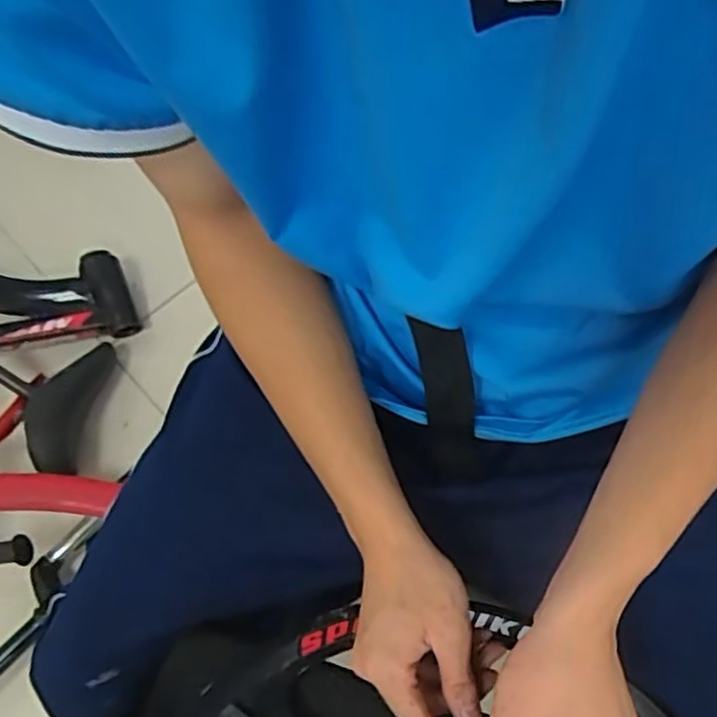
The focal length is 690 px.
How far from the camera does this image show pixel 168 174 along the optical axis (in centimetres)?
40.6

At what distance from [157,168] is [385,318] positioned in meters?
0.155

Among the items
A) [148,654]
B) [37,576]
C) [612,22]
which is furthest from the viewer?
[37,576]

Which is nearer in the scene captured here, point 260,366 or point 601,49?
point 601,49

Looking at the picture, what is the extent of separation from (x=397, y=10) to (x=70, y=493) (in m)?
0.844

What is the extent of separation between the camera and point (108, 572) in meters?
0.544

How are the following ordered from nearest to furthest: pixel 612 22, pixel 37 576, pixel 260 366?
pixel 612 22
pixel 260 366
pixel 37 576

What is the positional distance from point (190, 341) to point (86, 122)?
2.804 ft

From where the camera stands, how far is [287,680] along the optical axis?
464 millimetres

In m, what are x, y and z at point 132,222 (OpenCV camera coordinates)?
(-0.367, -0.205, 1.263)

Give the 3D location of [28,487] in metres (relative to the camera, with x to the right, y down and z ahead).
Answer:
(-0.430, 0.182, 0.937)

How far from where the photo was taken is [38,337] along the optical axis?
1104 millimetres

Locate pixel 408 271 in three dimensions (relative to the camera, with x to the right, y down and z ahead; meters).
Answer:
(0.029, -0.041, 0.383)

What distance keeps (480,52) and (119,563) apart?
0.449m

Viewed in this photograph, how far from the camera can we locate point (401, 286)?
15.54 inches

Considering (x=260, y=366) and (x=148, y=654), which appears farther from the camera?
(x=148, y=654)

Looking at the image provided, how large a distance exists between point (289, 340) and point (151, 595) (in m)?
0.244

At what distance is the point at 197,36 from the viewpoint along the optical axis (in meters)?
0.279

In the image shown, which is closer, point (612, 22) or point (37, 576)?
point (612, 22)

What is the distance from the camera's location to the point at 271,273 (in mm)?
438

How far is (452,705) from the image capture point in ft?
1.224

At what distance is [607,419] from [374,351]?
0.169 m

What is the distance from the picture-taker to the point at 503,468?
20.09 inches
